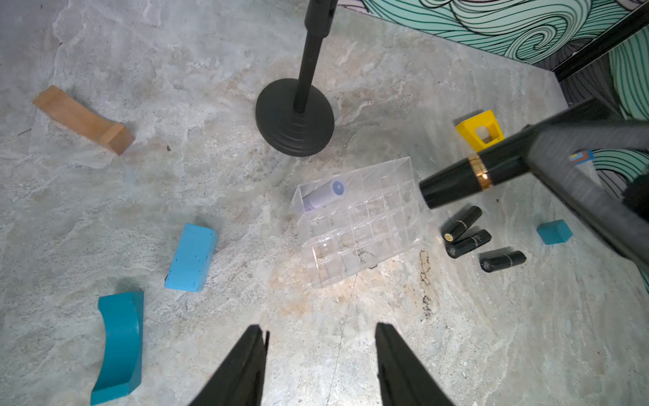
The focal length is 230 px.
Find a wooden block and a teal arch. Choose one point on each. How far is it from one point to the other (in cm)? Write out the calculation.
Wooden block: pixel (82, 119), depth ≈ 23.8 cm
Teal arch: pixel (120, 340), depth ≈ 20.2 cm
Gap in the image plane ≈ 21.0 cm
Depth gap = 23.8 - 20.2 = 3.6 cm
Straight-line distance = sqrt(gap in the image plane^2 + depth gap^2) = sqrt(21.0^2 + 3.6^2) = 21.3 cm
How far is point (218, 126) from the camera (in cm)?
29.3
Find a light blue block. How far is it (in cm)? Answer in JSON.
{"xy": [192, 258], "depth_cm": 21.7}
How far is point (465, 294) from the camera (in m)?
0.33
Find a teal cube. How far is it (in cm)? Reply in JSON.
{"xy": [554, 232], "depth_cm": 39.2}
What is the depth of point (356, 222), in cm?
30.9
